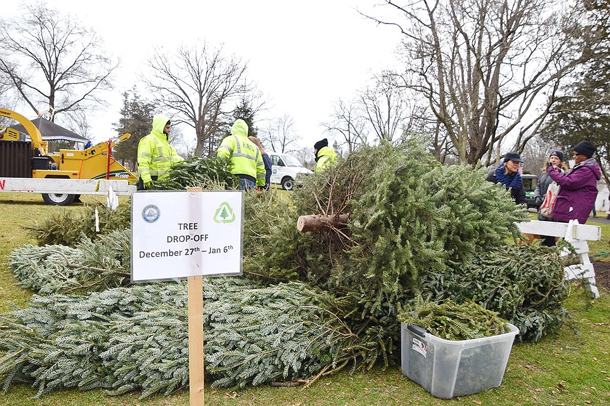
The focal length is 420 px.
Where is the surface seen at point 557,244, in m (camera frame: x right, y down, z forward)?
(2.58, 0.43, 4.29)

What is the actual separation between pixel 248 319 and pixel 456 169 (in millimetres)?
2705

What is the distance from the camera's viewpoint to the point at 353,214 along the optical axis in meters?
3.56

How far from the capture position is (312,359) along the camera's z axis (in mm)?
3068

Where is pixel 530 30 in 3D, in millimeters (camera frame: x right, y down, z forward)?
(7809, -5964, 14500)

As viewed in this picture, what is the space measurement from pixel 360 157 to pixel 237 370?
2.21m

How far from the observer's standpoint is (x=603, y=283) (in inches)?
230

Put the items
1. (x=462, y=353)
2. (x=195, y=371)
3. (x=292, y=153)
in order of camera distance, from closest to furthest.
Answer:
(x=195, y=371)
(x=462, y=353)
(x=292, y=153)

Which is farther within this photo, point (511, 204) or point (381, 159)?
point (511, 204)

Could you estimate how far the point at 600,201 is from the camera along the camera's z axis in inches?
1399

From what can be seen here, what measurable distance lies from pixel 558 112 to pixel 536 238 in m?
11.6

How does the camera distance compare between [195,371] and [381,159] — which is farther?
[381,159]

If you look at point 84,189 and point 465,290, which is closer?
point 465,290

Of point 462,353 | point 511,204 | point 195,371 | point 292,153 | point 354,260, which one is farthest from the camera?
point 292,153

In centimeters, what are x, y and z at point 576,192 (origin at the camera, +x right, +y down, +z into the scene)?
(376, -15, 580)

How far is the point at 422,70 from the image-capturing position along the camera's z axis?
1659 cm

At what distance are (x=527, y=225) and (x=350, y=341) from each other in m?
3.34

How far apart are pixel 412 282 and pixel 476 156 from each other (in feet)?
50.4

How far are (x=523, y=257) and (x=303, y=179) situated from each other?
225cm

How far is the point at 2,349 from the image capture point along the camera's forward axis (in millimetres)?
3150

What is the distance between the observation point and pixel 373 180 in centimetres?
364

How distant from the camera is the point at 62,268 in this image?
4.55 metres

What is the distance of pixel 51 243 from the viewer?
251 inches
